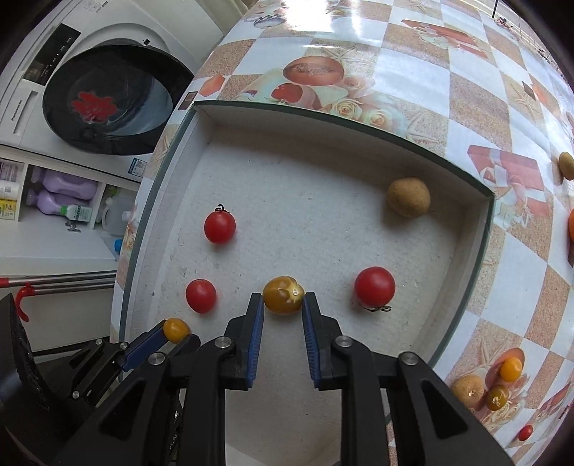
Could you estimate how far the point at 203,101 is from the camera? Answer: 5.1 inches.
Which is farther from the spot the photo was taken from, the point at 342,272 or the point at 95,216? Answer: The point at 95,216.
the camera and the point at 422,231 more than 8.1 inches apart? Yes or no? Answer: No.
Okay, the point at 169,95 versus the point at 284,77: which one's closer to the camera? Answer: The point at 284,77.
